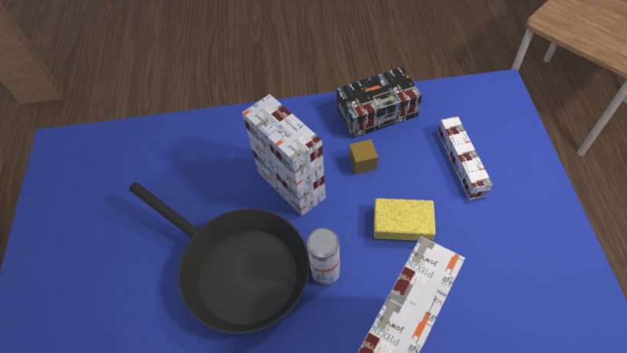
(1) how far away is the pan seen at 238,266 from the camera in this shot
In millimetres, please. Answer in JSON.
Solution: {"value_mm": 916}
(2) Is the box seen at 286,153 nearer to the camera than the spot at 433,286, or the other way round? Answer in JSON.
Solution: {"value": "spot at 433,286"}
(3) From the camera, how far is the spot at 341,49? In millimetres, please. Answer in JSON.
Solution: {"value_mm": 2428}
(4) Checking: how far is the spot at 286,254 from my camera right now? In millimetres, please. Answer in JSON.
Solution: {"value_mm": 924}
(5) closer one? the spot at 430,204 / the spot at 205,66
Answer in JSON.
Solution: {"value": "spot at 430,204"}
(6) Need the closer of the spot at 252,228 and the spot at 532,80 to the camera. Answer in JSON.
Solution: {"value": "spot at 252,228"}
